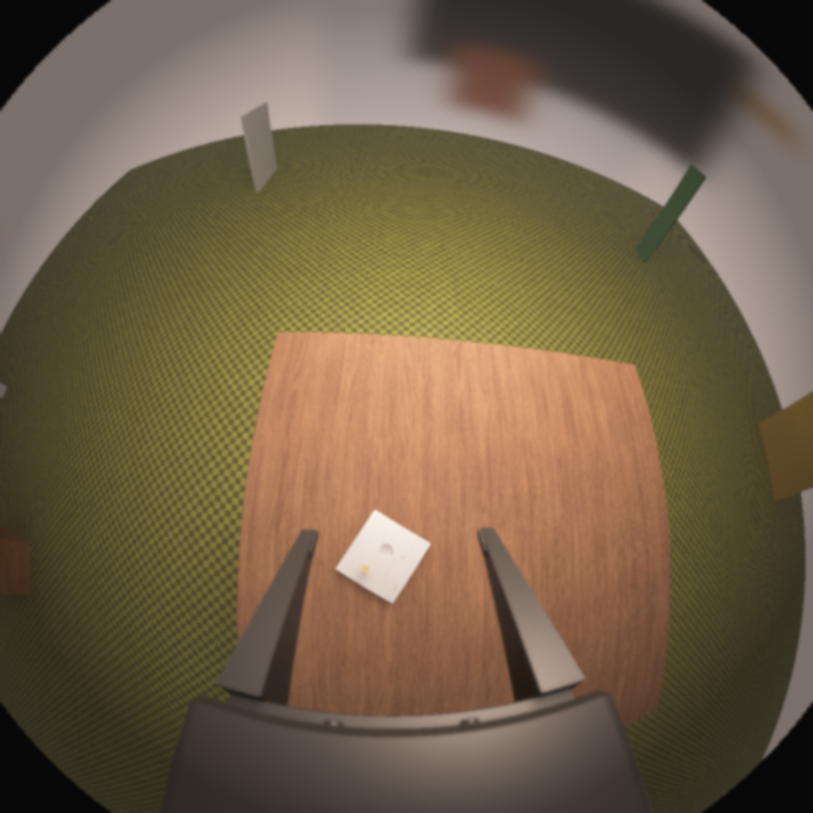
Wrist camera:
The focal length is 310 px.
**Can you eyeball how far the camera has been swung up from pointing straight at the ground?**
25°

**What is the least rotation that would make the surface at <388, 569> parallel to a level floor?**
0°

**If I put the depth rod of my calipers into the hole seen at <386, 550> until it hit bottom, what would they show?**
0.6 centimetres

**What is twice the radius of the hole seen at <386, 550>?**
2.0 centimetres

